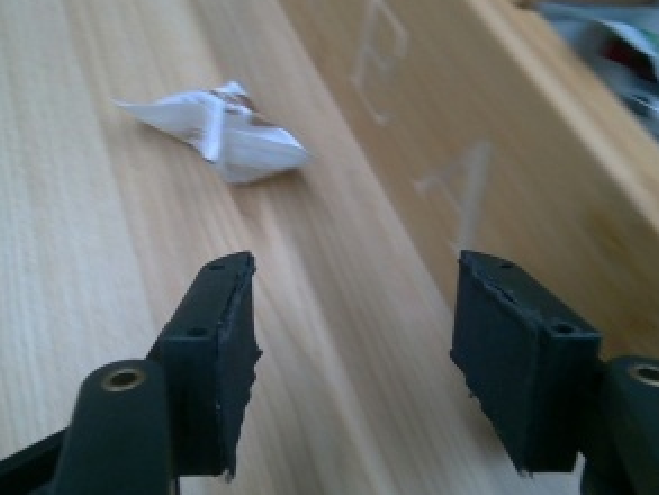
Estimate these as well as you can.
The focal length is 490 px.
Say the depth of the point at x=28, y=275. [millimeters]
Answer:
141 mm
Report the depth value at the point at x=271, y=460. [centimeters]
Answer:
12.3 cm
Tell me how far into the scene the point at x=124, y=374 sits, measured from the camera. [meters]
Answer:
0.067 m
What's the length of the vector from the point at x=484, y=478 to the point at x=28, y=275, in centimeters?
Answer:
14.0 cm
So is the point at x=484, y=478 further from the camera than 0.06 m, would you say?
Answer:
yep
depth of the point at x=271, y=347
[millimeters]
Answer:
137 mm
